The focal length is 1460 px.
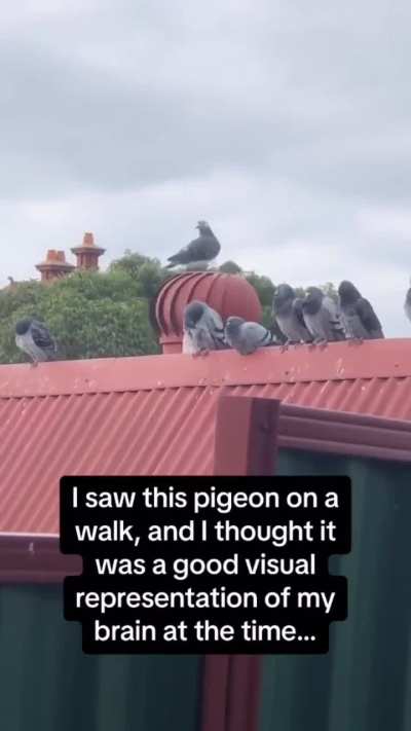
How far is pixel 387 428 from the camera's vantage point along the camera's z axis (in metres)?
4.18

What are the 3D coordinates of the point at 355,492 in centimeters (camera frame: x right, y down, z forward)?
(42, 36, 409)

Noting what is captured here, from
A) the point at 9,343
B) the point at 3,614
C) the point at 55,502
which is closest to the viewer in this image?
the point at 3,614

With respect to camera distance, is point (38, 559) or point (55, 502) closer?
point (38, 559)

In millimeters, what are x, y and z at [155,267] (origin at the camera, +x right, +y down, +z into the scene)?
(-1711, -3351, 50094)

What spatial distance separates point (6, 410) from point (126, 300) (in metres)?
36.6

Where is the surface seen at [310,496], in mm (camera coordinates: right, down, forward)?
(274, 340, 3801)

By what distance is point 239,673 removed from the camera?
373 centimetres

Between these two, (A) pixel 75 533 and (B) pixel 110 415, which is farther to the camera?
(B) pixel 110 415

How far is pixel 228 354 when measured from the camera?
1018cm

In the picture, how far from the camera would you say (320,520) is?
3795 mm

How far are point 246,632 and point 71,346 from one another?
133 feet

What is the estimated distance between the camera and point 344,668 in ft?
13.4

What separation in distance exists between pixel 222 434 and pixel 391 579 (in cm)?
80

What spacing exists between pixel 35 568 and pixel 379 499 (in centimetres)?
119

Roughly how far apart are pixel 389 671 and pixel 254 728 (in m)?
0.59

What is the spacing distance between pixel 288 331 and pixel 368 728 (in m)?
9.07

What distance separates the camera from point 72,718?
3.55 m

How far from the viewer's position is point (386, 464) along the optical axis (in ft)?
13.8

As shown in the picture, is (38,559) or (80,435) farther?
(80,435)

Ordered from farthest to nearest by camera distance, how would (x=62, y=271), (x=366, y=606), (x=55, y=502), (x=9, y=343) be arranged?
(x=62, y=271) → (x=9, y=343) → (x=55, y=502) → (x=366, y=606)

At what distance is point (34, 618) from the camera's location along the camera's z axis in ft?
11.3

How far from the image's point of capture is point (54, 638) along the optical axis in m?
3.50
